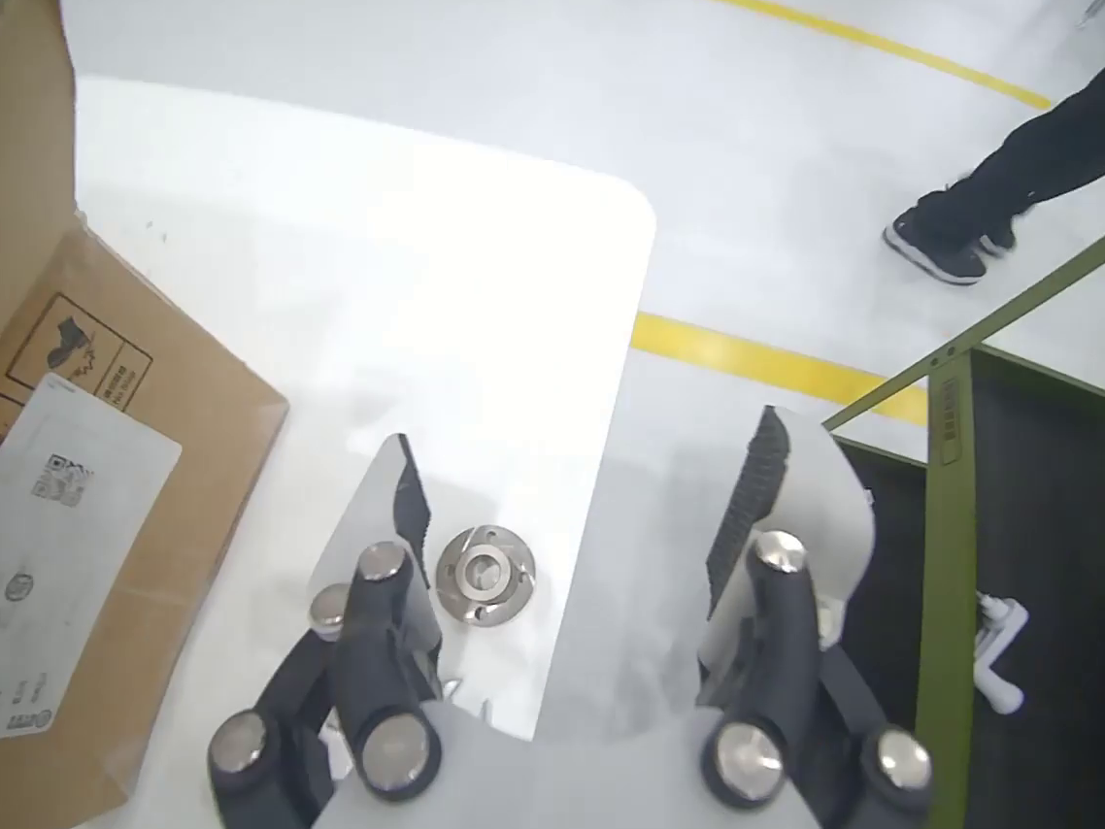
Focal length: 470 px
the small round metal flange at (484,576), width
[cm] Roughly 5.6 centimetres.
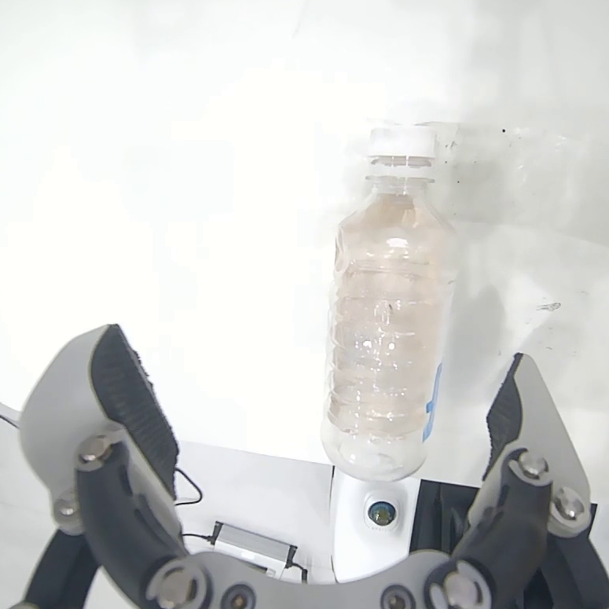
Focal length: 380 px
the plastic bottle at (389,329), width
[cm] Roughly 6.1 centimetres.
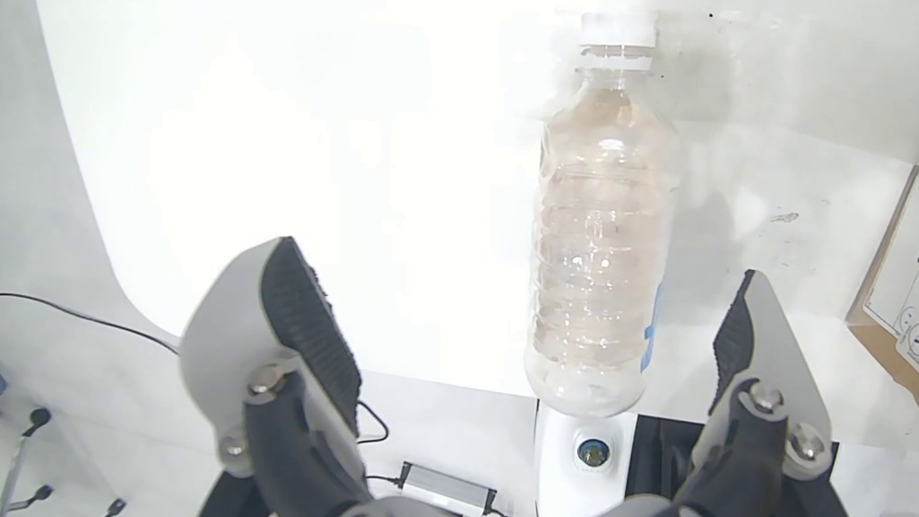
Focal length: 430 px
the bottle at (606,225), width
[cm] Roughly 6.1 centimetres.
